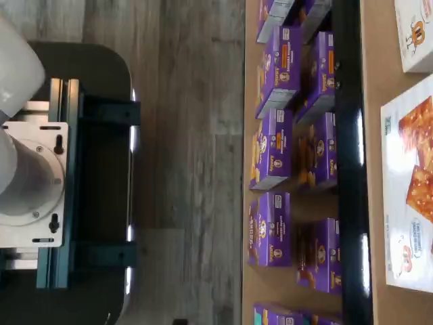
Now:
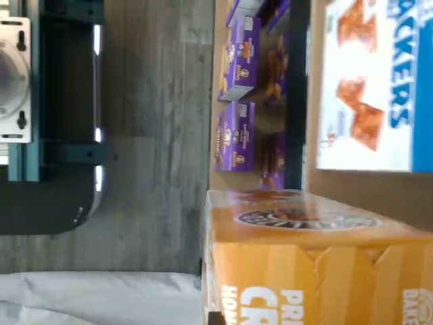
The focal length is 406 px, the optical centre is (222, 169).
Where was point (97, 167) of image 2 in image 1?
[128, 269]
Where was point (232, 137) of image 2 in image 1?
[267, 230]
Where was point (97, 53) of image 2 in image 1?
[132, 151]
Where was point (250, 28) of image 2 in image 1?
[282, 120]
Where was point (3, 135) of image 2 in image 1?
[34, 240]
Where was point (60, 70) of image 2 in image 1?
[95, 170]
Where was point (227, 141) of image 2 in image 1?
[262, 234]
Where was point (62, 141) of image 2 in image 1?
[94, 243]
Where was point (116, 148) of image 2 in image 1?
[145, 242]
